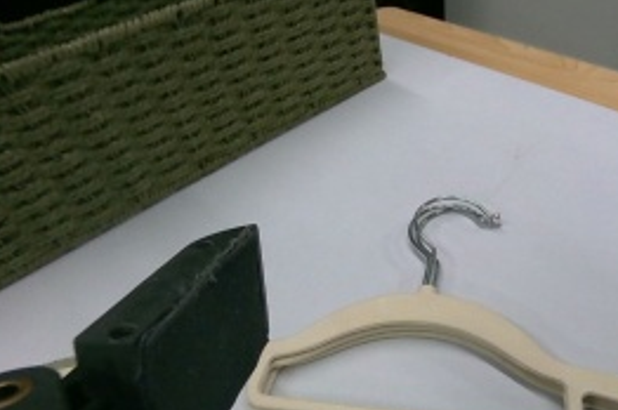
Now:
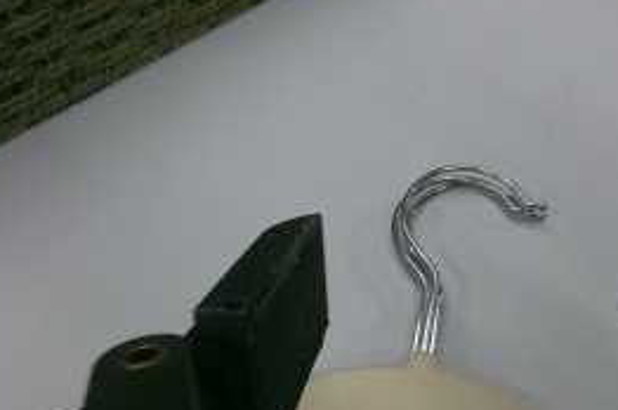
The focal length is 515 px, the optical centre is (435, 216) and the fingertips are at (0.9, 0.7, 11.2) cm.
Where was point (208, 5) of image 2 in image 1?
[288, 116]
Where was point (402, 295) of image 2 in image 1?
[415, 268]
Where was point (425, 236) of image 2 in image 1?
[429, 237]
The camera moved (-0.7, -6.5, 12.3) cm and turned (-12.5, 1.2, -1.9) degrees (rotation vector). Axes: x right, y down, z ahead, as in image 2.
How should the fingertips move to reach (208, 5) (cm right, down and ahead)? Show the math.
Match in image 1: (288, 116)
Lens distortion: small
With the camera's turn undone = (288, 116) rotated by (12.5, -1.2, 1.9) degrees = (271, -14)
Shift in x = 271 - 208 = 63 px
Pixels from centre = 271 - 435 = -164 px
Depth = (focal length * move right - pixels from centre * move ahead) / shift = (515 * (-0.7) - (-164) * 12.3) / 63 = (-360.5 - (-2017.2)) / 63 = 1656.7 / 63 = 26.3 cm
Right of the camera ~ -11.7 cm
Down from the camera ~ -10.9 cm
Offset = (right, down, depth) - fingertips = (-11.7, -10.9, 26.3) - (0.9, 0.7, 11.2) = (-12.6, -11.6, 15.1) cm
Between the fingers? no
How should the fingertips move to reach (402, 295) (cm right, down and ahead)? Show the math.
Match in image 1: (415, 268)
Lens distortion: small
With the camera's turn undone = (415, 268) rotated by (12.5, -1.2, 1.9) degrees = (404, 154)
Shift in y = 154 - 295 = -141 px
Pixels from centre = 154 - 216 = -62 px
Depth = (focal length * move down - pixels from centre * move ahead) / shift = (515 * (-6.5) - (-62) * 12.3) / (-141) = (-3347.5 - (-762.6)) / (-141) = -2584.9 / (-141) = 18.3 cm
Right of the camera = (x - centre x) * depth / focal length = (402 - 435) * 18.3 / 515 = -1.2 cm
Down from the camera = (y - centre y) * depth / focal length = (295 - 216) * 18.3 / 515 = 2.8 cm
Offset = (right, down, depth) - fingertips = (-1.2, 2.8, 18.3) - (0.9, 0.7, 11.2) = (-2.1, 2.1, 7.1) cm
Between the fingers? no
